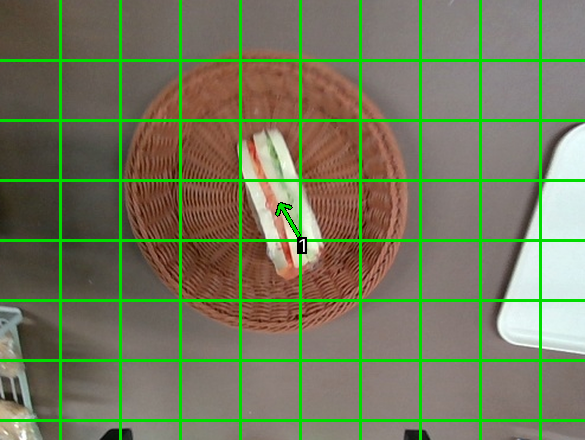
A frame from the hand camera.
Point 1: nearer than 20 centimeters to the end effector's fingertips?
no
